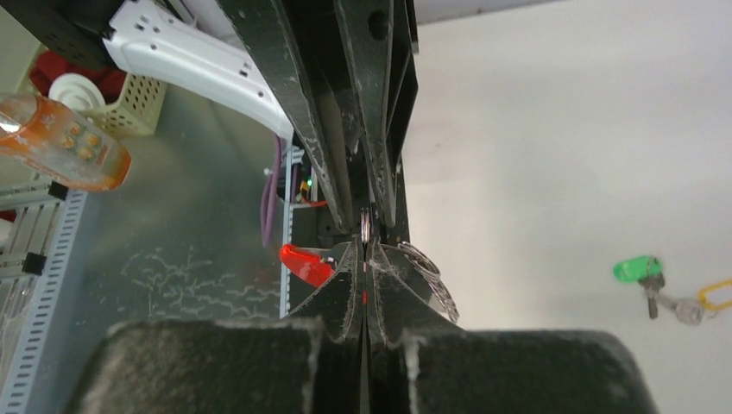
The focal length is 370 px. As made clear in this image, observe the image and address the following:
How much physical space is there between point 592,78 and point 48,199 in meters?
0.84

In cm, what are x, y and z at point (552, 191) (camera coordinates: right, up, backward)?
(22.4, 2.0, -45.4)

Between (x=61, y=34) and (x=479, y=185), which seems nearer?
(x=61, y=34)

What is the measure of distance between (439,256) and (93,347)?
18.10 inches

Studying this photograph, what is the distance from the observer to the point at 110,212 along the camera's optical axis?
0.56 meters

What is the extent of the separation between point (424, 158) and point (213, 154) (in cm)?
31.9

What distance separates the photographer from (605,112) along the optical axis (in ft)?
1.58

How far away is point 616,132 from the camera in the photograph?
1.536 feet

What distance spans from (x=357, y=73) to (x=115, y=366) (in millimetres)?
121

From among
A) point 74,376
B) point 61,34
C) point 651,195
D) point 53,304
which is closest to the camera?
point 61,34

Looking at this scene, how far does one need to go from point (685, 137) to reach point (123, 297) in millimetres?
748

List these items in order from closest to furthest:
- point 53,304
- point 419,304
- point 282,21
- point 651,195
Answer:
point 419,304
point 282,21
point 651,195
point 53,304

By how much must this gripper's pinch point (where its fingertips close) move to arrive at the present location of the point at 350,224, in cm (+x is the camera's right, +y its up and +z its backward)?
(-0.6, 0.9, -1.2)

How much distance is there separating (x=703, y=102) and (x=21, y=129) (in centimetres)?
84.1

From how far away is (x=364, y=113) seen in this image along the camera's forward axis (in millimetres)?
140

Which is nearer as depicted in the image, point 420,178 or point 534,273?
point 534,273

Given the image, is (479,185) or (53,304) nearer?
(479,185)

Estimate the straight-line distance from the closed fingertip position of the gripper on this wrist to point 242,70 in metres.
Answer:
0.29

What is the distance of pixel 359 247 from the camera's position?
134 mm

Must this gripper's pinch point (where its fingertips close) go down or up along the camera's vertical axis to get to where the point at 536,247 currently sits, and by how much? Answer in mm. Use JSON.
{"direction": "down", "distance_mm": 30}

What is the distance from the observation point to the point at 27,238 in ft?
1.87

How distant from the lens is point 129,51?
351 millimetres

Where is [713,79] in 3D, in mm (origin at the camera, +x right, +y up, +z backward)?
(441, 163, -472)

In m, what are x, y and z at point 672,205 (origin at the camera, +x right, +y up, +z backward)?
(0.347, 0.002, -0.421)

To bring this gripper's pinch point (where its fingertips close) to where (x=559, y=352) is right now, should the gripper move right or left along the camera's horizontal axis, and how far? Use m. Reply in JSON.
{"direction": "right", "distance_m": 0.018}

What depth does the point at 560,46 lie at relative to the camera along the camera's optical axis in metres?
0.54

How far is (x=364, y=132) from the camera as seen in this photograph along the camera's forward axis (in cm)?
14.3
